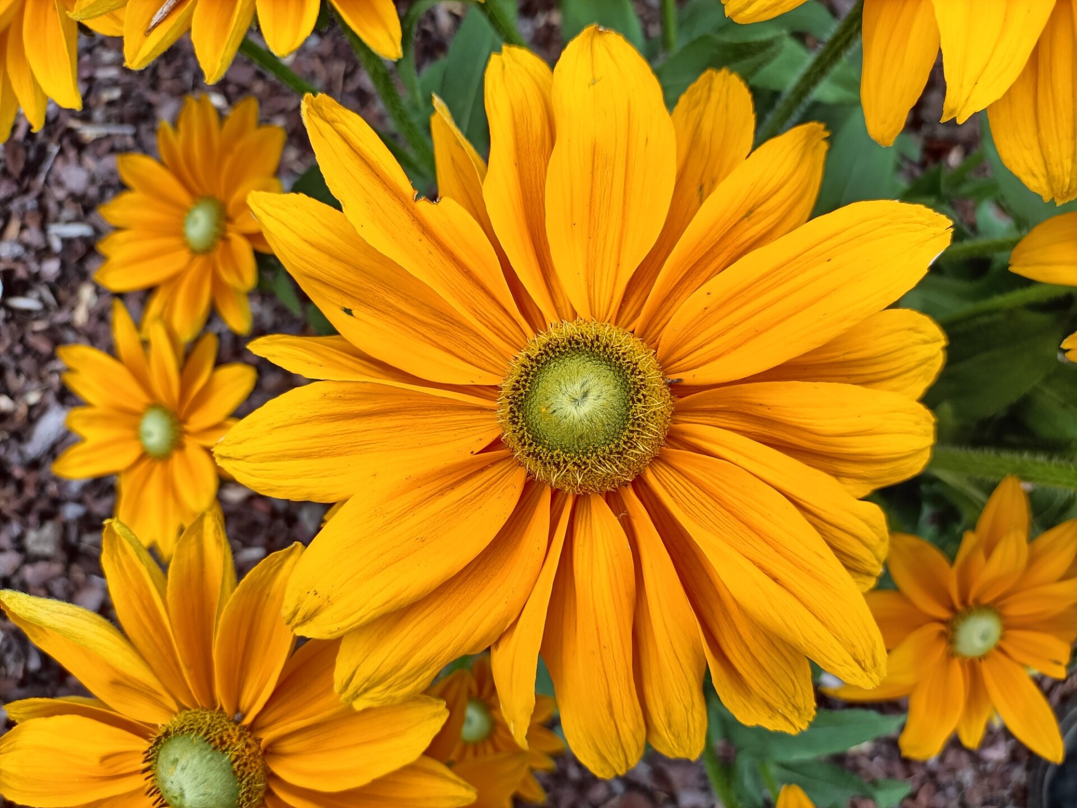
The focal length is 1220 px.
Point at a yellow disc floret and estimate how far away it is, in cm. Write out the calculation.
Position in the image: (584, 406)
Endpoints: (556, 486), (612, 324)
Size in the image = √((612 − 556)² + (486 − 324)²) = 171 px
Actual size ≈ 2.4 cm
Depth = focal length × actual size / size in the image = 1220 × 2.4 / 171 = 17.1 cm
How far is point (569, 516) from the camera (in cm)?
17.5
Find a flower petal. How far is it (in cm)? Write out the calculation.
Position in the image: (606, 168)
Endpoints: (600, 319), (613, 32)
Size in the image = √((613 − 600)² + (319 − 32)²) = 287 px
Actual size ≈ 3.8 cm
Depth = focal length × actual size / size in the image = 1220 × 3.8 / 287 = 16.2 cm
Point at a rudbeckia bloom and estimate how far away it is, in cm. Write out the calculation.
Position in the image: (598, 404)
Endpoints: (442, 113), (776, 727)
Size in the image = √((776 − 442)² + (727 − 113)²) = 699 px
Actual size ≈ 9.6 cm
Depth = focal length × actual size / size in the image = 1220 × 9.6 / 699 = 16.8 cm
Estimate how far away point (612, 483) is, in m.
0.172
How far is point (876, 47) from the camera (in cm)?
15.4
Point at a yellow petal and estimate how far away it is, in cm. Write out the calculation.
Position in the image: (800, 291)
Endpoints: (662, 362), (944, 217)
Size in the image = √((944 − 662)² + (362 − 217)²) = 317 px
Actual size ≈ 4.1 cm
Depth = focal length × actual size / size in the image = 1220 × 4.1 / 317 = 15.8 cm
